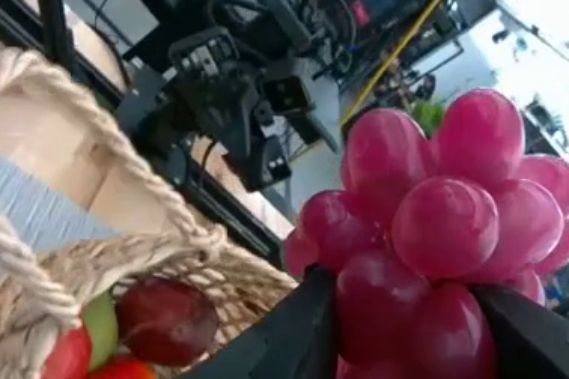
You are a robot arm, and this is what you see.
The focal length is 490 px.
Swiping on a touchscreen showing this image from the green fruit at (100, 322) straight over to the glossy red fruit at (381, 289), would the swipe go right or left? right
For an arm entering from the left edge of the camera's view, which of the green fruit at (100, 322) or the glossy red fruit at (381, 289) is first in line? the green fruit
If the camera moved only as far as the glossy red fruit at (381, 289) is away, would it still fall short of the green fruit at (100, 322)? yes
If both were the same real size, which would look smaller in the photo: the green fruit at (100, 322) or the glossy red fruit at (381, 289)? the green fruit
